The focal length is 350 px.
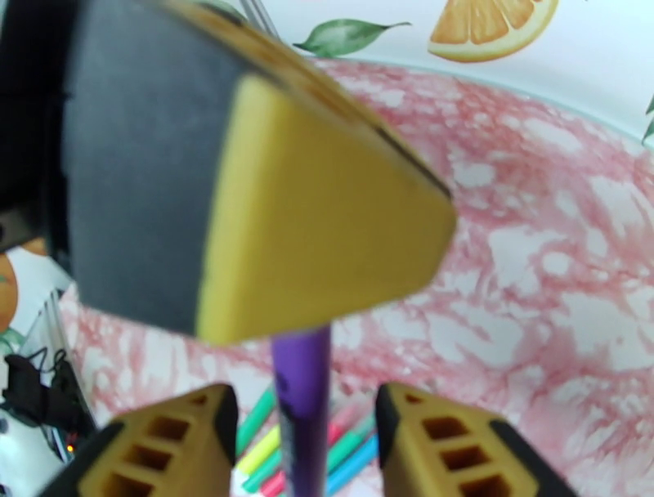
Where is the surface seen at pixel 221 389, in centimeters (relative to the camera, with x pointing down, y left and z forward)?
(4.2, 2.4, 8.4)

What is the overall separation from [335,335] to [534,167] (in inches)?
10.93

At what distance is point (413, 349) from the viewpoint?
264 millimetres

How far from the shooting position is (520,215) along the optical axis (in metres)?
0.286

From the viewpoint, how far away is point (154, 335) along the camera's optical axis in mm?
381

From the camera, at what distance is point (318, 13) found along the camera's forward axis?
0.537 metres

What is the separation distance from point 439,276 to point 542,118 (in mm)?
260

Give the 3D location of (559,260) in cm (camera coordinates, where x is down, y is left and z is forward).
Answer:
(2.2, -23.0, 24.5)

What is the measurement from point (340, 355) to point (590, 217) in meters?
0.287

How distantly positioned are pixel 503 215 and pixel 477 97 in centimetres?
19.6

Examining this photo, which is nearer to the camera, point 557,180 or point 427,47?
point 557,180

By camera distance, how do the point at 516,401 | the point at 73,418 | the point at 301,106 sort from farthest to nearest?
the point at 73,418, the point at 516,401, the point at 301,106

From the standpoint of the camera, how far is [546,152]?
307mm

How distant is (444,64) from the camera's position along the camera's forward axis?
45.5 cm

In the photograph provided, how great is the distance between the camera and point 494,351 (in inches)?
9.20

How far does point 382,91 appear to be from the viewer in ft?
1.537

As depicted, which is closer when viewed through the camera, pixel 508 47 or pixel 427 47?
pixel 508 47

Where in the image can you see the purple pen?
(302, 360)
